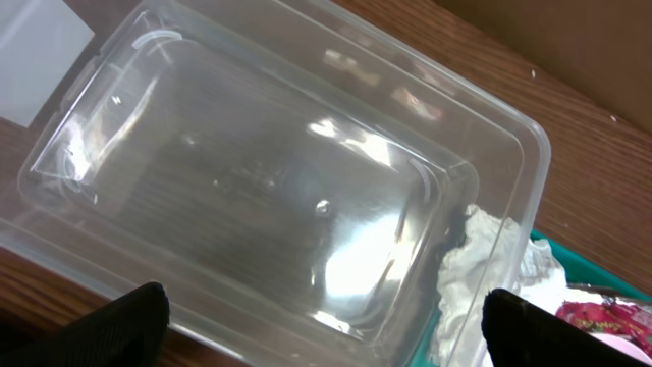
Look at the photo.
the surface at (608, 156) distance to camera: 324 millimetres
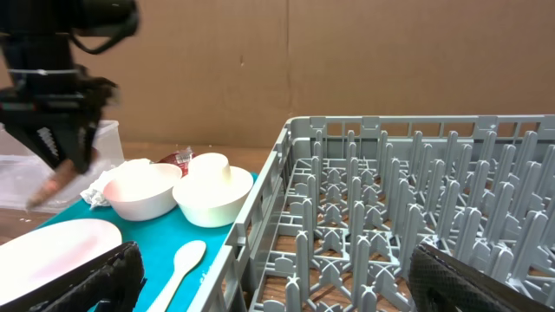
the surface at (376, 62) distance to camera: 536 millimetres
